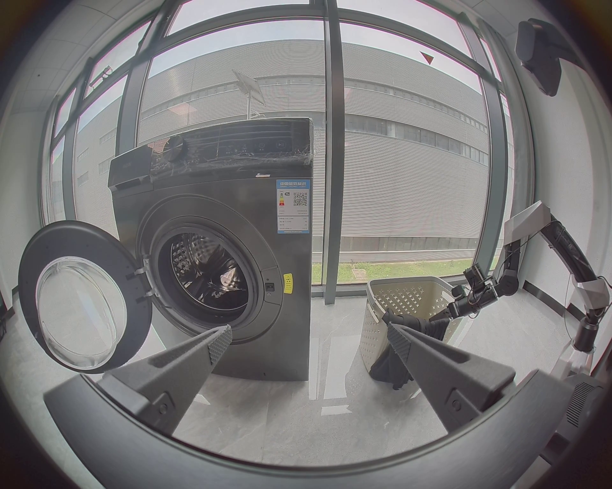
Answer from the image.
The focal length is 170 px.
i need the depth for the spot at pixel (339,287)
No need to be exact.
44 inches
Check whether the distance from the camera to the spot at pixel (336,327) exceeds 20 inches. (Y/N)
Y
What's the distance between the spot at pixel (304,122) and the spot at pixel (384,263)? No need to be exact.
42 inches
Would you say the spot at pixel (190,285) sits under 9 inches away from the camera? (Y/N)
N
